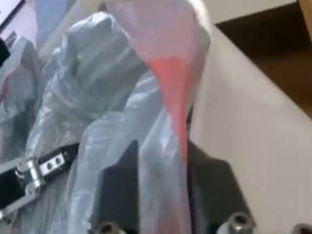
Estimate depth: point (311, 89). [cm]
Answer:
57.3cm.
Need to know if point (14, 197) is further from the camera than point (292, 84).
Answer:
No.
Tell me the distance between the camera and point (0, 190). [cm]
Answer:
29.9cm.
What depth does the camera see point (10, 175) at in cm?
Answer:
30.2cm.
